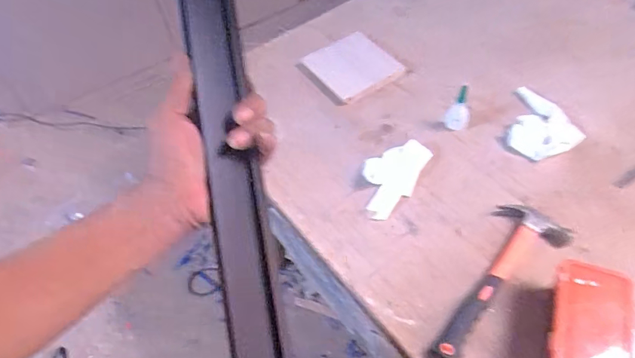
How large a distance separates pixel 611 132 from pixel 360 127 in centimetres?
41.4

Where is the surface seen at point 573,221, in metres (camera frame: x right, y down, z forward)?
(0.374, 0.062, 0.636)

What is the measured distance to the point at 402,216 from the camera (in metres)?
0.67

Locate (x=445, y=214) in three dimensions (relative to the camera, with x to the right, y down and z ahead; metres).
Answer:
(0.196, 0.055, 0.667)

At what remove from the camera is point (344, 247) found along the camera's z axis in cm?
65.1

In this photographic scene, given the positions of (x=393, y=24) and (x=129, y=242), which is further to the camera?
(x=393, y=24)

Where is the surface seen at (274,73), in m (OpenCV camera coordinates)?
(-0.087, -0.215, 0.882)

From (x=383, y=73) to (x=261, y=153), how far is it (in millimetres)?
548

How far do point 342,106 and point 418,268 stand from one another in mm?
354

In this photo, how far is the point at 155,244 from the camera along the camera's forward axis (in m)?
0.35

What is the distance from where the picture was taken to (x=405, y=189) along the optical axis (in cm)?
69.3

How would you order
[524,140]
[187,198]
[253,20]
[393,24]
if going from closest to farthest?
[187,198] < [524,140] < [393,24] < [253,20]

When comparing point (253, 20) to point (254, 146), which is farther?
point (253, 20)

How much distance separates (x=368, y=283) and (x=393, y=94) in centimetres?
39.0

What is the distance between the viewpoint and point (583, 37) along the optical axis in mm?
855

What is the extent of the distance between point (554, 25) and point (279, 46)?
56.3 centimetres

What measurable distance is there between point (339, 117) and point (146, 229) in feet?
1.71

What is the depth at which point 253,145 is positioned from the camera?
0.36 metres

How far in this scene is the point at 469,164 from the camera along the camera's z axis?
2.347 feet

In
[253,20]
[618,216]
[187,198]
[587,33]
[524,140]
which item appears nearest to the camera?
[187,198]

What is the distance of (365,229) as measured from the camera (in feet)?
2.19

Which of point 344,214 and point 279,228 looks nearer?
point 344,214

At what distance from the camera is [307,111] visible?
818 mm
